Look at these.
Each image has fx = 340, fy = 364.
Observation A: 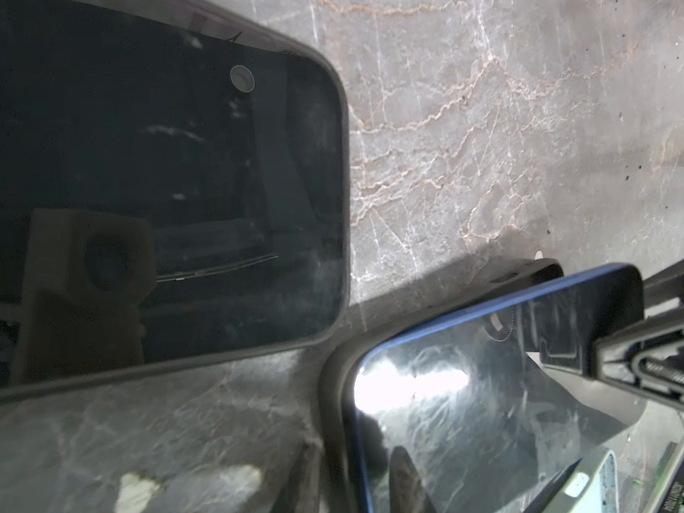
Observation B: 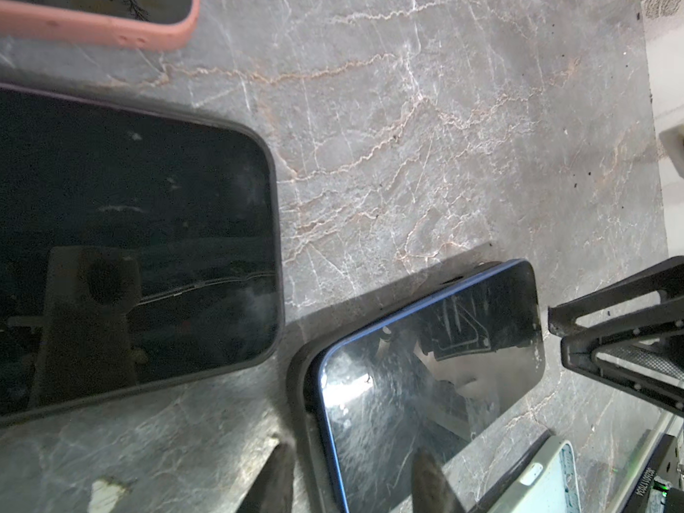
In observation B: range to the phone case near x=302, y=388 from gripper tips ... 3 cm
